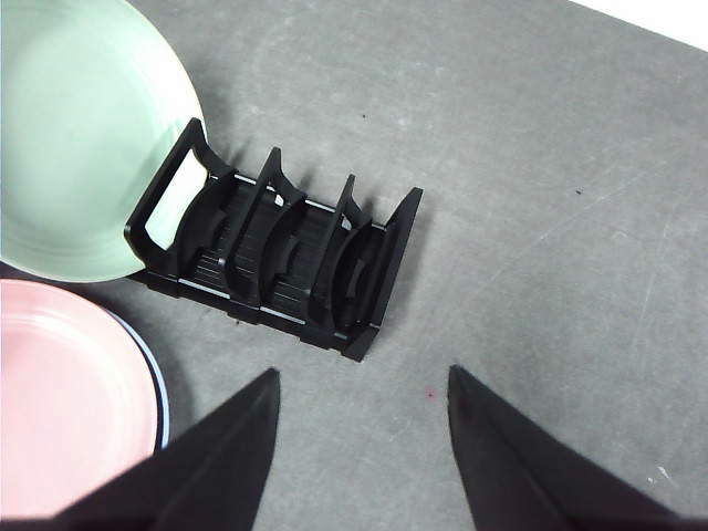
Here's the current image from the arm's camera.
jaw alignment to the blue plate @ (158, 387) (inches; count right and up as positive): (-5, -5)
forward distance from the jaw tips along the gripper's pointing direction to the green plate @ (77, 123) (inches): 10
left or right from the gripper to the pink plate @ (55, 399): left
the green plate @ (77, 123) L-R distance from jaws (inches; count right as positive): -8
Euclidean distance to the rack @ (282, 260) from fingertips (inches): 11
fingers-to-pink plate @ (55, 399) vertical offset, tool frame (inches; positive means up): -5
